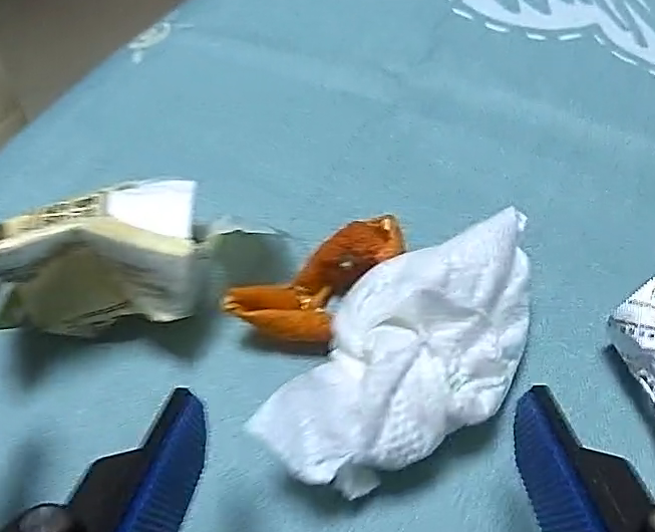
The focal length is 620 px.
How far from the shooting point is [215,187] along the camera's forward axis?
0.712 feet

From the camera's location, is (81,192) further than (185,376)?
Yes

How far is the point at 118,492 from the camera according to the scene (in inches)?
3.37

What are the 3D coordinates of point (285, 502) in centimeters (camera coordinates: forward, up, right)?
(14.7, -5.9, -1.1)

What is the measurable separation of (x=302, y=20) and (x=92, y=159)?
12.2cm

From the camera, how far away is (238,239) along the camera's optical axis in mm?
177

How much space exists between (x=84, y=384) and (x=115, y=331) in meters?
0.020

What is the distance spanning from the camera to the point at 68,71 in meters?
1.679

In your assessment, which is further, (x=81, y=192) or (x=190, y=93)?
(x=190, y=93)

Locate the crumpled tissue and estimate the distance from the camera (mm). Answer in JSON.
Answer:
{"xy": [422, 363], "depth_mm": 137}

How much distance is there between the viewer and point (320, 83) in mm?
249

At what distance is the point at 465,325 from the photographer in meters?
0.142

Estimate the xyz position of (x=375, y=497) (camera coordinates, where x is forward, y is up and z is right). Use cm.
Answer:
(14.6, -5.8, 1.2)

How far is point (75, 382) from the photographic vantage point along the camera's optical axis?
0.172 m

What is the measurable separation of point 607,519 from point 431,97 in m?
0.192

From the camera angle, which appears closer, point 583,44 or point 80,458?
point 80,458

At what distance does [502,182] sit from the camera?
0.208m

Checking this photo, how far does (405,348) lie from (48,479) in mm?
105
